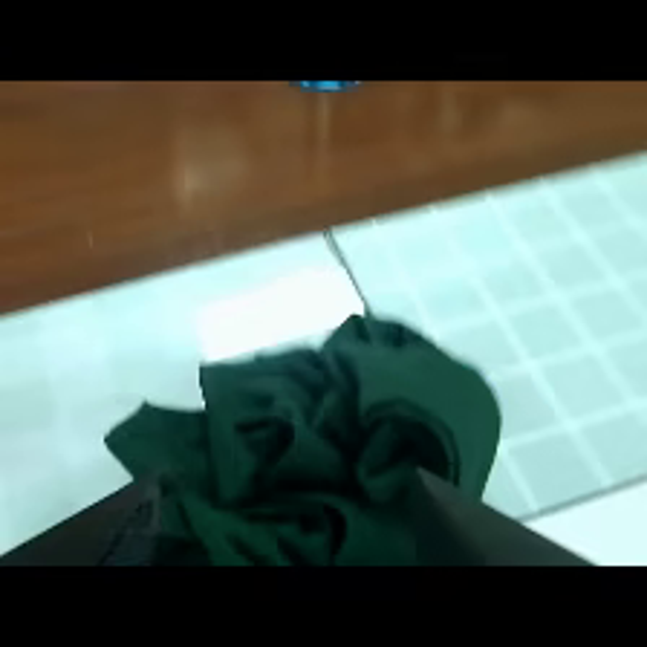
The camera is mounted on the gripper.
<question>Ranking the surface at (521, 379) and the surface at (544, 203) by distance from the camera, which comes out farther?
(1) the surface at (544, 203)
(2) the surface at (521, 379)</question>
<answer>1</answer>
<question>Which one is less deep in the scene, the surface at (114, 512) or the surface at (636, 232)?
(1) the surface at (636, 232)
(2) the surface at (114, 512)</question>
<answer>2</answer>
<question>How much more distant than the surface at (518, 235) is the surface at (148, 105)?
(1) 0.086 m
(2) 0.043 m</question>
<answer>1</answer>
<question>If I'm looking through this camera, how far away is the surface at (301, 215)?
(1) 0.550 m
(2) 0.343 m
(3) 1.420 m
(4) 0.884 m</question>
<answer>1</answer>
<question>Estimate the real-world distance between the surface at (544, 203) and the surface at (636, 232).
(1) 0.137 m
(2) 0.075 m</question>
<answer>2</answer>
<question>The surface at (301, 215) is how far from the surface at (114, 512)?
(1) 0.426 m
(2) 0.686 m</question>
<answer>1</answer>
